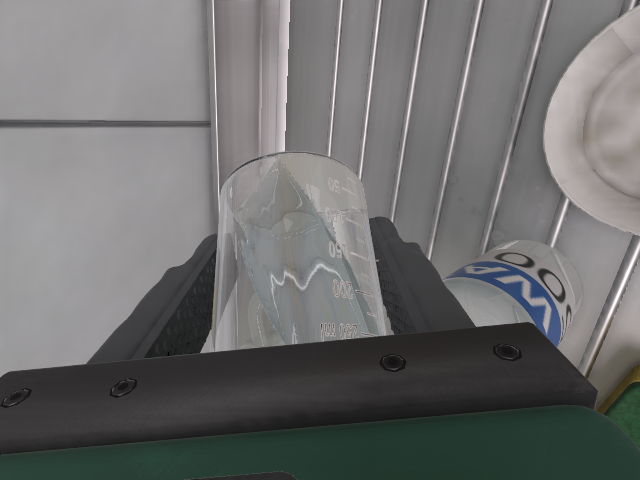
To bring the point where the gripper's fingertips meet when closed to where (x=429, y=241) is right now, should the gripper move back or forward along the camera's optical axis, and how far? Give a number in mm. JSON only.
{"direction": "forward", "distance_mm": 145}

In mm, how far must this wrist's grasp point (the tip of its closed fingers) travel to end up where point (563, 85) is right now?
177

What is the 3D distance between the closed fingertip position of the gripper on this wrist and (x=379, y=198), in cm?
19.5

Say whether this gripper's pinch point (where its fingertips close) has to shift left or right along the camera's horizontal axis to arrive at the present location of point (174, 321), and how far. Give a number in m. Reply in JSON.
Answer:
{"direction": "left", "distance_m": 0.035}

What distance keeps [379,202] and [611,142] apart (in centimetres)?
18.4

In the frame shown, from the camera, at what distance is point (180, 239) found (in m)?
0.446

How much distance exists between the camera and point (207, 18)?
38.5 cm

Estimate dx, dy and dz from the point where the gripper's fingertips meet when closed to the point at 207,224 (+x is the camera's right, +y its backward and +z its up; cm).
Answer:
(-13.4, -28.2, 2.4)

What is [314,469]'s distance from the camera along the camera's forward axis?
48 mm

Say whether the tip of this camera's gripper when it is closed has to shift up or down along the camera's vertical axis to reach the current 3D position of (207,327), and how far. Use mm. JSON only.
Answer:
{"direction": "down", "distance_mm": 30}

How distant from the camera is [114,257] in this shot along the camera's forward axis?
39.6 centimetres

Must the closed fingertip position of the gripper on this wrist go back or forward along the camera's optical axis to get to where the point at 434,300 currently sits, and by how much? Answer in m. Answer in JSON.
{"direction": "back", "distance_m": 0.082}

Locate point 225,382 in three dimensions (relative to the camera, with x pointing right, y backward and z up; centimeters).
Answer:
(-1.7, -6.7, -2.6)

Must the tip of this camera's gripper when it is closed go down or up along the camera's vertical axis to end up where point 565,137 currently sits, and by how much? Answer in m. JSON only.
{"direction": "up", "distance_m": 0.067}

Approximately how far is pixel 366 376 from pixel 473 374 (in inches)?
0.71

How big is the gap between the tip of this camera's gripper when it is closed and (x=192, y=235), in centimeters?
31.0

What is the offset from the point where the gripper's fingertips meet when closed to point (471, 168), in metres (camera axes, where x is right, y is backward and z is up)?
(0.132, -0.107, 0.061)

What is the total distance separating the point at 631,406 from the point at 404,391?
0.827 feet

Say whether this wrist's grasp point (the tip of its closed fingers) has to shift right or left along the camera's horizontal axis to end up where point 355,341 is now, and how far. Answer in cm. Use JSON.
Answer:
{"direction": "right", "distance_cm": 1.8}

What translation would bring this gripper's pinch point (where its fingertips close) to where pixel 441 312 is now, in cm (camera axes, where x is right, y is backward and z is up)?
(4.3, 8.8, -1.6)
